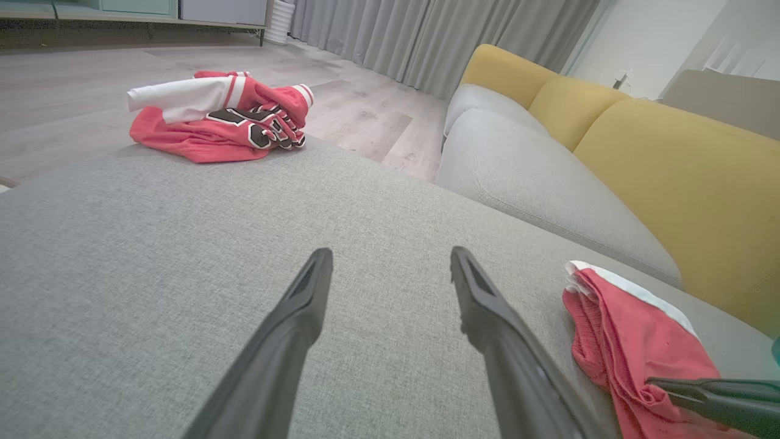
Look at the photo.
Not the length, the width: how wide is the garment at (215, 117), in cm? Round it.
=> 10 centimeters
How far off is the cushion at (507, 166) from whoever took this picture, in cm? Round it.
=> 74 centimeters
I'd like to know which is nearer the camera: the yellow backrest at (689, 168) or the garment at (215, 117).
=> the garment
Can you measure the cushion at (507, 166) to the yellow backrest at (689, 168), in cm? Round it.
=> 55 centimeters
